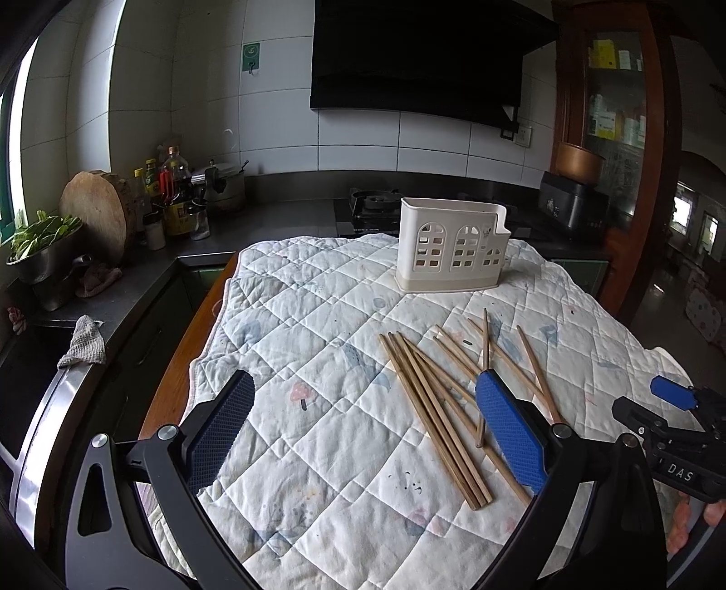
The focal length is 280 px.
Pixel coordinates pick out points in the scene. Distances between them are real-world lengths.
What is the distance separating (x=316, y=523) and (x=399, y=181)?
1.17m

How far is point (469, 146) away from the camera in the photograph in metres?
1.08

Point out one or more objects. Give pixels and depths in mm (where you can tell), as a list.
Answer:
- round wooden board [95,213]
- holder [451,242]: 418 mm
- dark counter [272,218]: 880 mm

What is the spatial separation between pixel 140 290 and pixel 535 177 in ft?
5.49

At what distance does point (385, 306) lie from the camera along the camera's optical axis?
0.42 metres

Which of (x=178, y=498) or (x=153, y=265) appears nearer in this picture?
(x=178, y=498)

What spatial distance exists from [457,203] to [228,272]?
45.5cm

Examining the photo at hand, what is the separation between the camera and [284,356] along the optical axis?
325 mm

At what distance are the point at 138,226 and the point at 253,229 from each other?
15.42 inches

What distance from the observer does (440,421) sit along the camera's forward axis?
0.803 feet

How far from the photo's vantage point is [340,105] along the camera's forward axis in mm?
879

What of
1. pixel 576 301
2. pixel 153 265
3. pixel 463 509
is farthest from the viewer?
pixel 153 265

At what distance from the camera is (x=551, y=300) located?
1.480ft

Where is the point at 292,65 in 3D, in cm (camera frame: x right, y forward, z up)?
(-29.3, 80.4, 90.4)

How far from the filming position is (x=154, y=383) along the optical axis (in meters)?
0.47

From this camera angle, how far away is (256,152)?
98.1 cm

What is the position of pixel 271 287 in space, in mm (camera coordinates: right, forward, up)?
(-159, 451, 11)

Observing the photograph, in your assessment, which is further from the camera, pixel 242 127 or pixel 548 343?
pixel 242 127
